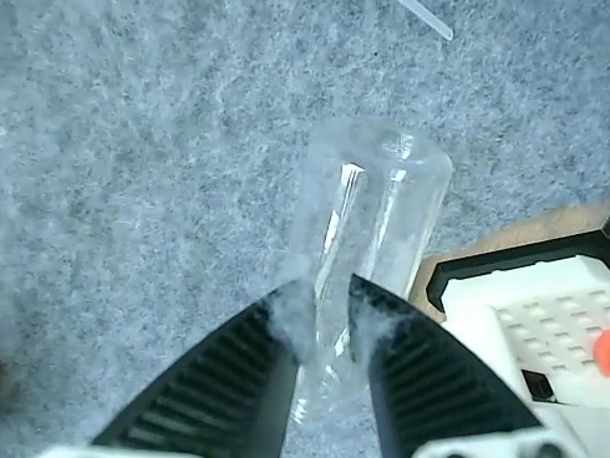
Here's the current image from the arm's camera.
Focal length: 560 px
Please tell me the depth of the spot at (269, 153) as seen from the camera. Somewhere near 18.3 cm.
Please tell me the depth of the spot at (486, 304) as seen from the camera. Somewhere near 19.2 cm.
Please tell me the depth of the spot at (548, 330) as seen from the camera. Somewhere near 19.3 cm.
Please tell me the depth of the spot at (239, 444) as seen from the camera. Somewhere near 9.0 cm.
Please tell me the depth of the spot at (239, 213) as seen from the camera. Somewhere near 19.5 cm.
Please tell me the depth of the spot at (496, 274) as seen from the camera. Somewhere near 19.7 cm.
